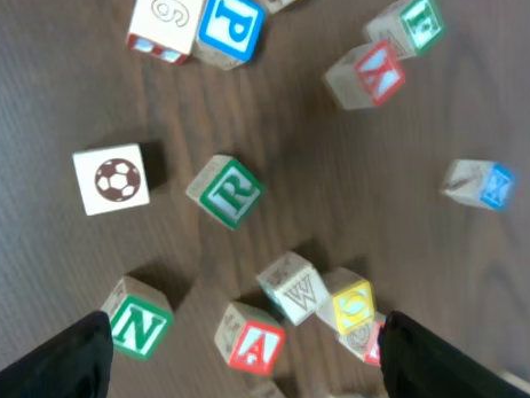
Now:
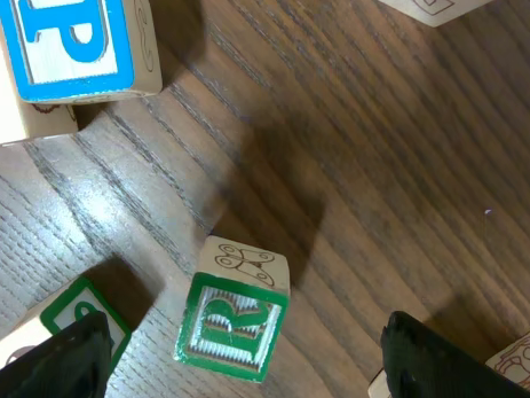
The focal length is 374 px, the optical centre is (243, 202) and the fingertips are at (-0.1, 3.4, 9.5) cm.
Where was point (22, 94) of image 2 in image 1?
[198, 34]
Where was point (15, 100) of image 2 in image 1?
[194, 35]
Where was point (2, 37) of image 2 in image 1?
[204, 6]
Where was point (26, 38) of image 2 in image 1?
[215, 14]
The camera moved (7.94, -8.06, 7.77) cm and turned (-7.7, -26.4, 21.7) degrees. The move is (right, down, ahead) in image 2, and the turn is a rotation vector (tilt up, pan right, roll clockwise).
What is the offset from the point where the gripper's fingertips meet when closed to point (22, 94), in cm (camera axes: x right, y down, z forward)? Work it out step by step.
Match in image 1: (198, 34)
Lens distortion: small
Corrected for the turn = (198, 34) rotated by (7.7, 26.4, -21.7) degrees = (298, -35)
Disparity in x = 298 - 22 = 276 px
Pixels from centre = 298 - 243 = 55 px
Depth = (focal length × move right - pixels from centre × move ahead) / disparity = (374 × 7.94 - 55 × 7.77) / 276 = (2969.56 - 427.35) / 276 = 2542.21 / 276 = 9.2 cm
Right of the camera = (x - centre x) × depth / focal length = (22 - 243) × 9.2 / 374 = -5.4 cm
Down from the camera = (y - centre y) × depth / focal length = (94 - 202) × 9.2 / 374 = -2.7 cm
From the fingertips = (right, down, depth) - fingertips = (-5.4, -2.7, 9.2) - (-0.1, 3.4, 9.5) = (-5.3, -6.1, -0.3) cm
Between the fingers? no
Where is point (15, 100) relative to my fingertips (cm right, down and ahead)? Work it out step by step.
Match in image 1: (194, 35)
Lens distortion: small
Corrected for the turn = (194, 35) rotated by (7.7, 26.4, -21.7) degrees = (294, -31)
Disparity in x = 294 - 15 = 279 px
Pixels from centre = 294 - 243 = 51 px
Depth = (focal length × move right - pixels from centre × move ahead) / disparity = (374 × 7.94 - 51 × 7.77) / 279 = (2969.56 - 396.27) / 279 = 2573.29 / 279 = 9.2 cm
Right of the camera = (x - centre x) × depth / focal length = (15 - 243) × 9.2 / 374 = -5.6 cm
Down from the camera = (y - centre y) × depth / focal length = (100 - 202) × 9.2 / 374 = -2.5 cm
From the fingertips = (right, down, depth) - fingertips = (-5.6, -2.5, 9.2) - (-0.1, 3.4, 9.5) = (-5.5, -5.9, -0.3) cm
Between the fingers? no
